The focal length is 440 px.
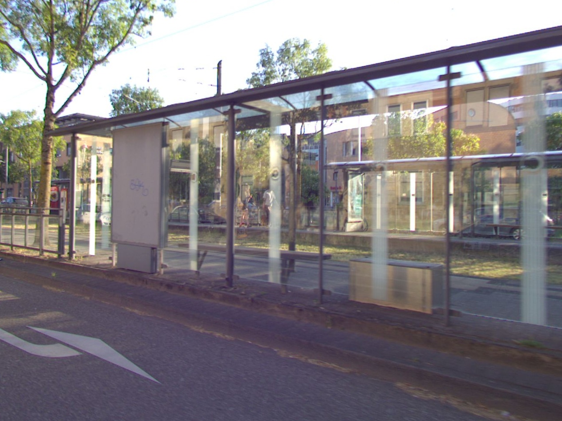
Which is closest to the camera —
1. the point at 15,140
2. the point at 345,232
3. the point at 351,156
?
the point at 345,232

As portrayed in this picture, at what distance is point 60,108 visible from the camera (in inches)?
400

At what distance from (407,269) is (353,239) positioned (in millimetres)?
5195

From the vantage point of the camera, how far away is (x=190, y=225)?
6.08 metres

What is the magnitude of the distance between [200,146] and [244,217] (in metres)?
12.6

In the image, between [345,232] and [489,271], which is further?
[345,232]

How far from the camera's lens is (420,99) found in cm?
568

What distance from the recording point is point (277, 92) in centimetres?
519

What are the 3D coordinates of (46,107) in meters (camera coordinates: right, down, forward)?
(-5.59, -2.37, 10.03)

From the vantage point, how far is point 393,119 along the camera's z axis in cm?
450

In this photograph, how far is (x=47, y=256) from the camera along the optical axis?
28.0ft

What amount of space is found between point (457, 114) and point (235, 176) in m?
2.67

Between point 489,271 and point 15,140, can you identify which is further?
point 15,140

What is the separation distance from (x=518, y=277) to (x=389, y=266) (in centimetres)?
245

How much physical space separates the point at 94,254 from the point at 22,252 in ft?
5.62

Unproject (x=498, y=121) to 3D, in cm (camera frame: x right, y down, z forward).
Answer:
(3214, -1294, 6859)

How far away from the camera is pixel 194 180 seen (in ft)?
20.1

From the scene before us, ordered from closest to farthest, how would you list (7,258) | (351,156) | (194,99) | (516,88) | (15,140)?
(516,88), (194,99), (7,258), (15,140), (351,156)

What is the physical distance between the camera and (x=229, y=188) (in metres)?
5.59

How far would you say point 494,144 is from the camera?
2703 inches

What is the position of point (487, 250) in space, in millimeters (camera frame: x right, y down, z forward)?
(5535, 1038, 12631)

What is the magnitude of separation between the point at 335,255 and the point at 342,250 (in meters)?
1.47

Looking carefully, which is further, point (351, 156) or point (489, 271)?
point (351, 156)
